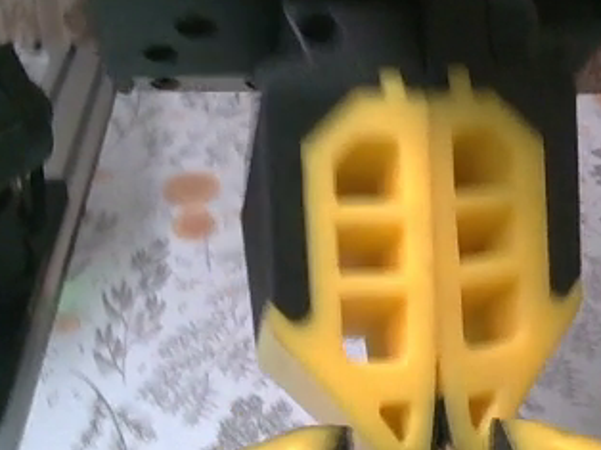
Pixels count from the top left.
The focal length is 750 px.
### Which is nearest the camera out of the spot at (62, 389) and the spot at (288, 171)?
the spot at (288, 171)

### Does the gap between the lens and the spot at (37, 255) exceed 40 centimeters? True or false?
true

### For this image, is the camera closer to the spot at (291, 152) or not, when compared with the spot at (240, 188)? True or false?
true

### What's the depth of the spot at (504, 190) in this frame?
approximately 11.8 centimeters

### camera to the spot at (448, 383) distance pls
approximately 11.5 centimeters

